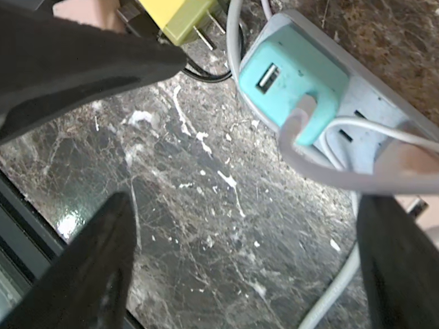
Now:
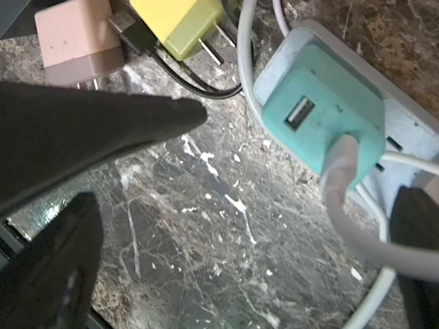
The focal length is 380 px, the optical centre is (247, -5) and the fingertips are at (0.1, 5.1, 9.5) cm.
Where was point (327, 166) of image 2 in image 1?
[287, 119]
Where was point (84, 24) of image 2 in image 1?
[94, 12]
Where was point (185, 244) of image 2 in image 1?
[182, 217]
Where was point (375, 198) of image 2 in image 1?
[344, 165]
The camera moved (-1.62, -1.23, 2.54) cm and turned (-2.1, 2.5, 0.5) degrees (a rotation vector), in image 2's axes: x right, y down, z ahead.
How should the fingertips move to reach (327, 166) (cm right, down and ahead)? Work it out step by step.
Same point in image 1: (287, 119)
Lens distortion: small
Corrected for the turn = (287, 119) rotated by (2.1, -2.5, -0.5) degrees = (271, 103)
Shift in y = 103 - 166 = -63 px
Pixels from centre = 103 - (-5) = 108 px
Depth = (focal length × move down - pixels from centre × move ahead) / shift = (380 × (-1.23) - 108 × 2.54) / (-63) = (-467.4 - 274.32) / (-63) = -741.72 / (-63) = 11.8 cm
Right of the camera ≈ 2.5 cm
Down from the camera ≈ 5.0 cm
Offset = (right, down, depth) - fingertips = (2.5, 5.0, 11.8) - (0.1, 5.1, 9.5) = (2.4, -0.1, 2.3) cm
Between the fingers? no
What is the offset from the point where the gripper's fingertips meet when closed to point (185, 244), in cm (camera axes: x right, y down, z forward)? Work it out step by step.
Same point in image 1: (182, 217)
Lens distortion: small
Corrected for the turn = (182, 217) rotated by (2.1, -2.5, -0.5) degrees = (168, 201)
Shift in y = 201 - 244 = -43 px
Pixels from centre = 201 - (-5) = 206 px
Depth = (focal length × move down - pixels from centre × move ahead) / shift = (380 × (-1.23) - 206 × 2.54) / (-43) = (-467.4 - 523.24) / (-43) = -990.64 / (-43) = 23.0 cm
Right of the camera ≈ -3.7 cm
Down from the camera ≈ 14.1 cm
Offset = (right, down, depth) - fingertips = (-3.7, 14.1, 23.0) - (0.1, 5.1, 9.5) = (-3.8, 9.0, 13.5) cm
Between the fingers? no
